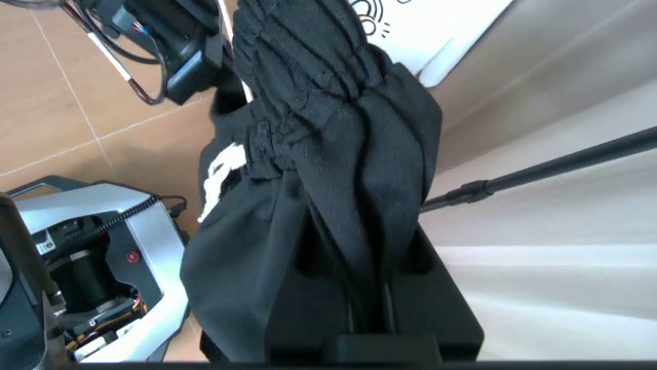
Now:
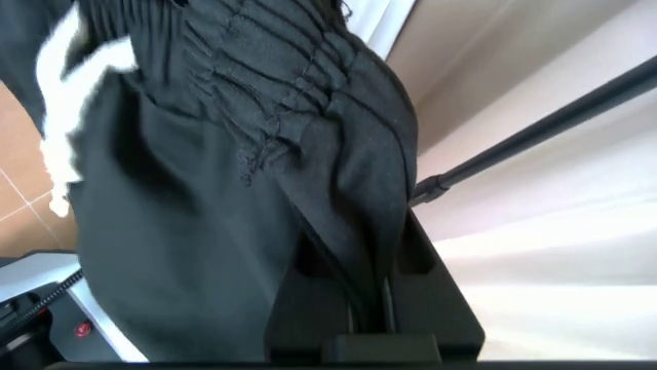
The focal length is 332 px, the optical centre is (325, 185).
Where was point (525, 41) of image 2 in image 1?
[587, 78]
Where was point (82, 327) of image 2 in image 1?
[133, 255]
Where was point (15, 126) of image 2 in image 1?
[97, 69]
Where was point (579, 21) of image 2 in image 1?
[643, 69]
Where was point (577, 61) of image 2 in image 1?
[632, 104]
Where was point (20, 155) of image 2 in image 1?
[97, 95]
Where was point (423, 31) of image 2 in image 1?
[492, 51]
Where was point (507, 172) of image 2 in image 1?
[542, 194]
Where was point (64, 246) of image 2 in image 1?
[120, 183]
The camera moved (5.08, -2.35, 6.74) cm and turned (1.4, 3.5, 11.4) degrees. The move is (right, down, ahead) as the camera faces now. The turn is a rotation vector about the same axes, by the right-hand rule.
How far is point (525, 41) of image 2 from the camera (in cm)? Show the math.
Same point in image 1: (587, 78)
Lens distortion: small
With the camera's turn undone = (587, 78) rotated by (-1.4, -3.5, -11.4) degrees = (530, 46)
Parallax in x = 530 - 525 = 5 px, too small to triangulate
Estimated depth: about 45.3 cm
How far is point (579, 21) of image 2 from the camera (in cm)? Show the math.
Same point in image 1: (643, 69)
Lens distortion: too large to triangulate
Estimated depth: about 38.0 cm
